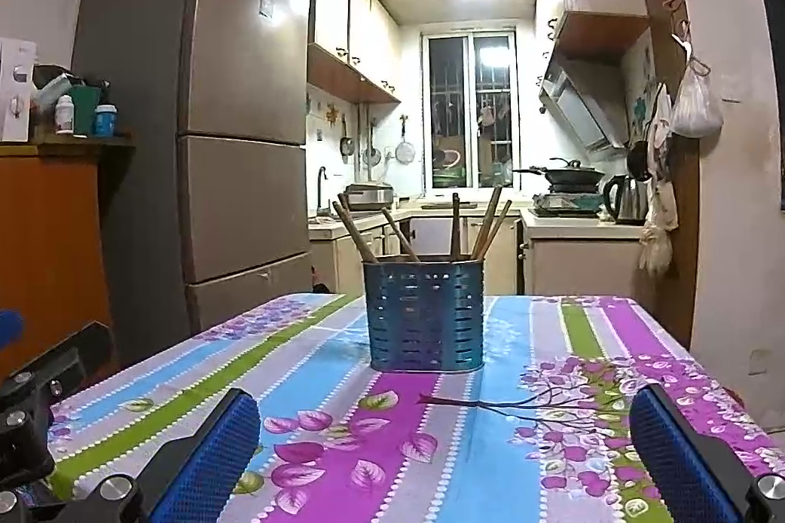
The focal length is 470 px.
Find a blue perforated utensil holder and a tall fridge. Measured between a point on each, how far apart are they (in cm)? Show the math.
Blue perforated utensil holder: pixel (425, 307), depth: about 55.7 cm
Tall fridge: pixel (194, 31), depth: about 88.9 cm
Difference in the image plane: about 81.1 cm
Depth difference = 88.9 - 55.7 = 33.2 cm
Total distance = sqrt(difference in the image plane^2 + depth difference^2) = sqrt(81.1^2 + 33.2^2) = 87.6 cm
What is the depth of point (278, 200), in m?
1.299
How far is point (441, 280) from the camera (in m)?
0.551
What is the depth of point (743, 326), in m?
1.417
